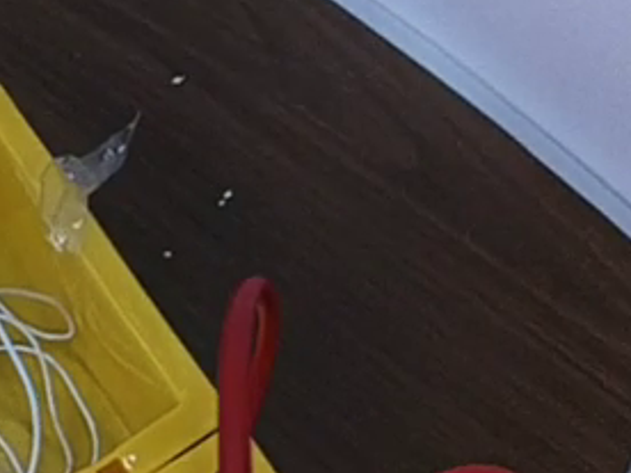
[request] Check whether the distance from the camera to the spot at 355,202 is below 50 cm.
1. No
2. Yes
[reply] 2.
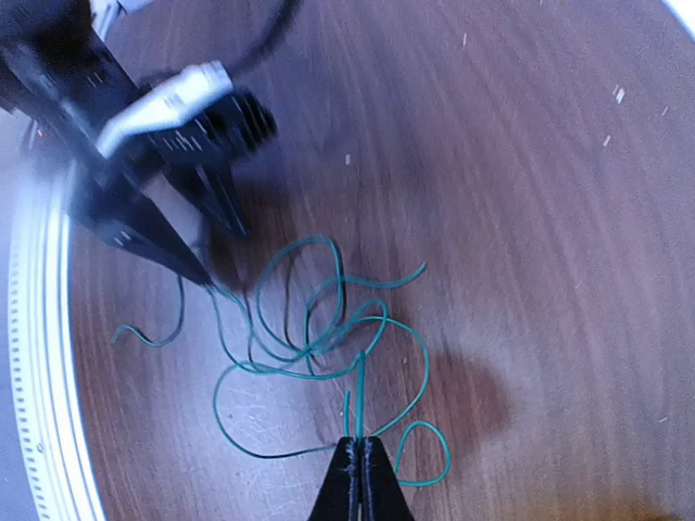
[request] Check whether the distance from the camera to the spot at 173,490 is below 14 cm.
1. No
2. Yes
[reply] 1.
